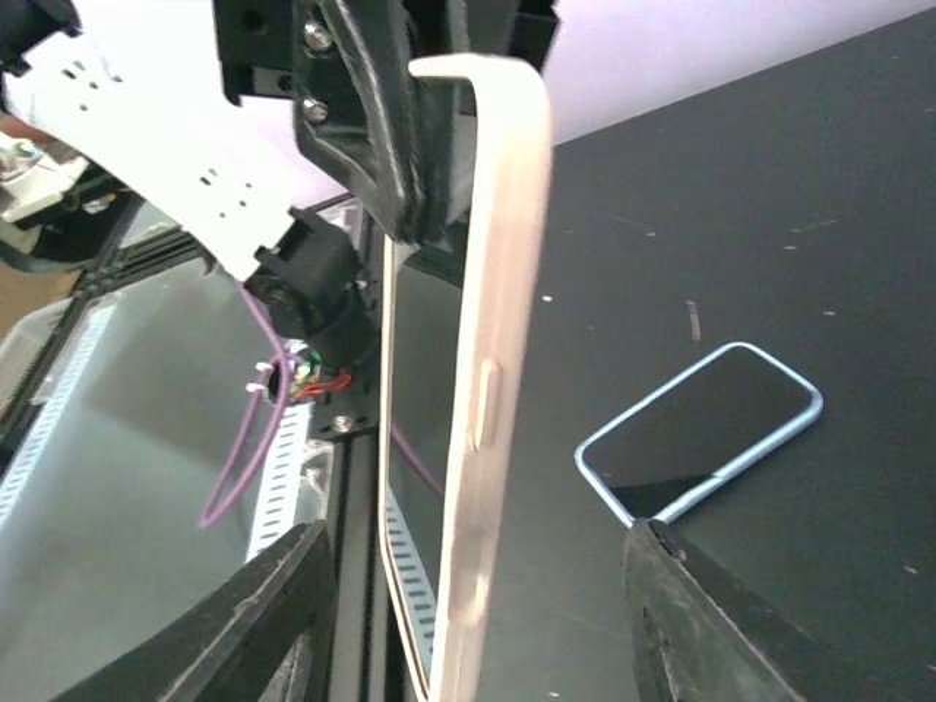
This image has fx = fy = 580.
**how far left or right do the fingers have to go to be in line with the phone seen at (x=739, y=402)**
right: 178 mm

**How far ahead of the fingertips is the phone seen at (x=739, y=402), measured along the gripper's pointing direction?**
260 mm

